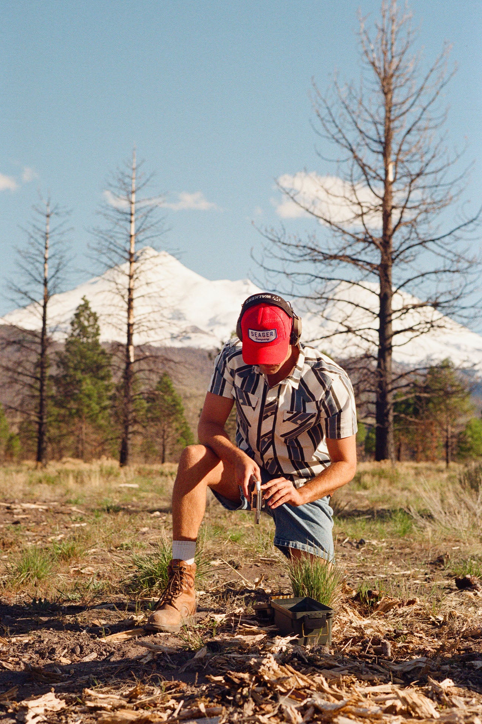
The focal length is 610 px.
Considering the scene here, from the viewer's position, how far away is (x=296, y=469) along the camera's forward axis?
141 inches

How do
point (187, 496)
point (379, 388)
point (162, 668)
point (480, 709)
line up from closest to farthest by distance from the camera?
point (480, 709)
point (162, 668)
point (187, 496)
point (379, 388)

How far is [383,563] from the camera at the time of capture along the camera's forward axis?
4716 mm

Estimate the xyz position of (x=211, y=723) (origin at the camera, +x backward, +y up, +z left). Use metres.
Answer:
(-2.05, -1.23, 0.10)

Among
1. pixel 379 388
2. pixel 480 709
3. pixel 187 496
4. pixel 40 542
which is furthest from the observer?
pixel 379 388

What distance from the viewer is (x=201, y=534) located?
16.9 ft

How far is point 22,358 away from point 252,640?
2487cm

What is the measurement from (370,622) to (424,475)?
10492 millimetres

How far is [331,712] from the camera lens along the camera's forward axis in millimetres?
2060

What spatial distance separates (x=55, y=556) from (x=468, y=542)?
11.7 feet

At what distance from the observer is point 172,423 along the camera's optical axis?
50.3 metres

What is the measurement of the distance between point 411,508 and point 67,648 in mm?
4473

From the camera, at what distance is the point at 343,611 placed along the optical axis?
3.30 metres

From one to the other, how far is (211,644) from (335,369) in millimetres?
1566

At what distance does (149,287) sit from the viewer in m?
21.8

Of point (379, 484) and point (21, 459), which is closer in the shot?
point (379, 484)

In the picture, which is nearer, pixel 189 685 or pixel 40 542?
pixel 189 685

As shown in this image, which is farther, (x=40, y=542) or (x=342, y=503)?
(x=342, y=503)

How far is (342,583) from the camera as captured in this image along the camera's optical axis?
11.7ft

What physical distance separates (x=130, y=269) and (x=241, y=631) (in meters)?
19.5

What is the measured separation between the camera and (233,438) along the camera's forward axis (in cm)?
3266

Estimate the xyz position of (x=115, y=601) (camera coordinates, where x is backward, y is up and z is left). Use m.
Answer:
(-3.67, -1.45, 0.76)

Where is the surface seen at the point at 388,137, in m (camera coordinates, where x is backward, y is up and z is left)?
(-14.33, 5.29, -3.48)
